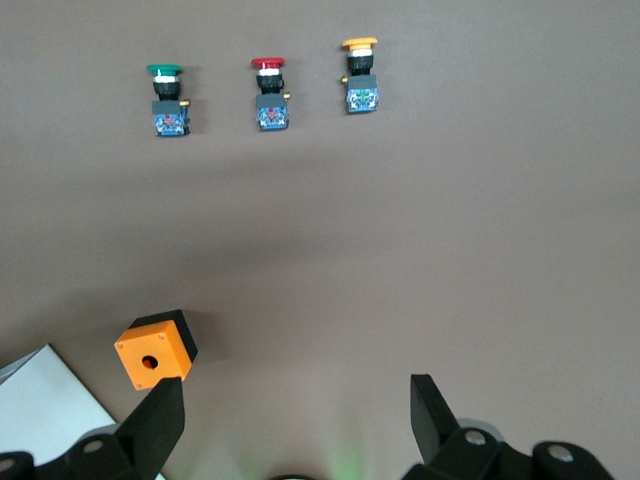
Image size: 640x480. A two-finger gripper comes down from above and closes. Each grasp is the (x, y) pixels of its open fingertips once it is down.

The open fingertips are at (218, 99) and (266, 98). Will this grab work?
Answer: No

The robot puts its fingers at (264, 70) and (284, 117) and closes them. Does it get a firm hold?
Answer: No

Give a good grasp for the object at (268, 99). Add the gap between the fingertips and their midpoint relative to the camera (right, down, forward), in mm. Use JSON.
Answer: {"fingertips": [[250, 95], [298, 92]], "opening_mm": 57, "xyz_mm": [-56, -174, 456]}

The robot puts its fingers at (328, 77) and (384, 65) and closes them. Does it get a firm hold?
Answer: Yes

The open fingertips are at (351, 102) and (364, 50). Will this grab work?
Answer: No

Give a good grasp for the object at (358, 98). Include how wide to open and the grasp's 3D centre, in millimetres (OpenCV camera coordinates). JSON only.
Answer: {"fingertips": [[332, 78], [383, 75]], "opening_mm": 59, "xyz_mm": [42, -193, 450]}

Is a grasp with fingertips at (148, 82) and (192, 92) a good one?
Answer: Yes

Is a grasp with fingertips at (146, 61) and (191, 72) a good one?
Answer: Yes

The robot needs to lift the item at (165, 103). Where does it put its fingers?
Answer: [[149, 100], [198, 101]]

